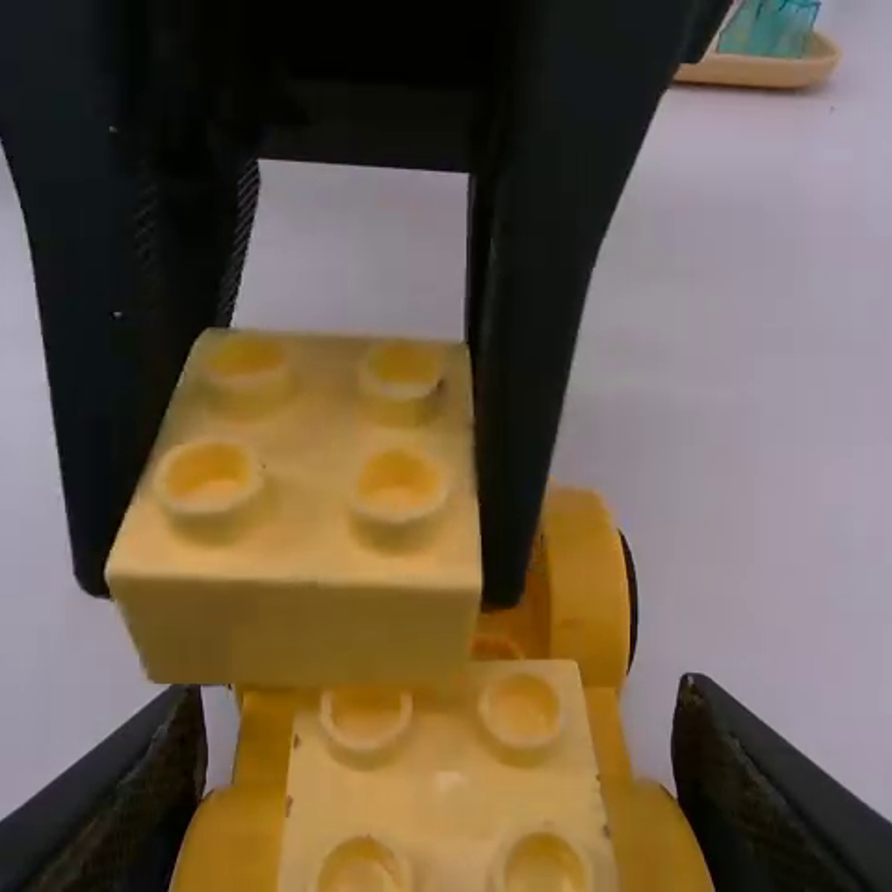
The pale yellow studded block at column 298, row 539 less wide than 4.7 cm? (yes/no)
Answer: Yes
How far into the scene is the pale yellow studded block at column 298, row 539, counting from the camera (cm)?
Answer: 6.4 cm or so.
